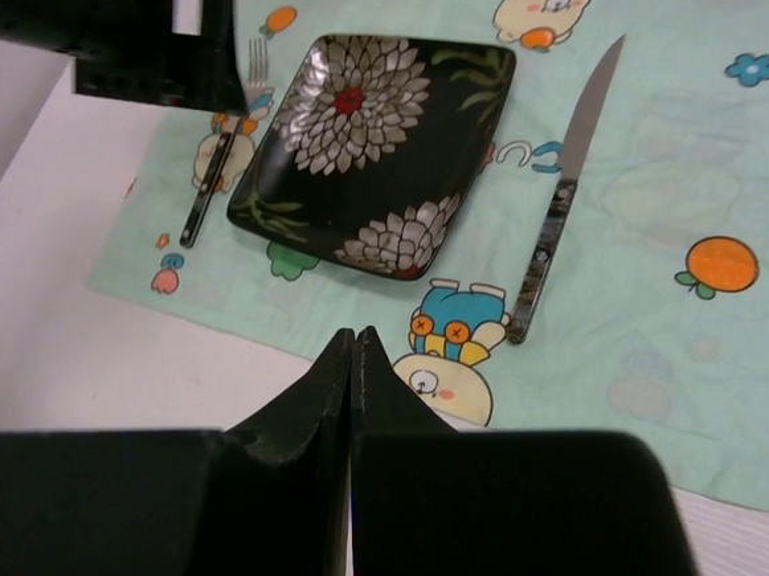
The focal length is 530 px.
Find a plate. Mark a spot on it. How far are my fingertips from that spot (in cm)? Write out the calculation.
Where the fingertips would meet: at (357, 340), depth ≈ 14.9 cm
Plate: at (368, 159), depth ≈ 41.3 cm
Forward = object depth - fingertip depth = 41.3 - 14.9 = 26.4 cm
Right of the fingertips ≈ 0.0 cm
Down from the fingertips ≈ -10.8 cm
Total distance = sqrt(forward^2 + right^2 + down^2) = sqrt(26.4^2 + 0.0^2 + (-10.8)^2) = 28.5 cm
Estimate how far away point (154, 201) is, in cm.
51.0
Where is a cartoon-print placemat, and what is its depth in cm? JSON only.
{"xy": [659, 340], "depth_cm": 29.4}
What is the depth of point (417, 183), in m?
0.387
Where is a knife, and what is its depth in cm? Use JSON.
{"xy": [589, 106], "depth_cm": 36.1}
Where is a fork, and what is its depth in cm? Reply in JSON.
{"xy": [257, 73], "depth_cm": 51.1}
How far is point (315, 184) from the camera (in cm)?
42.6
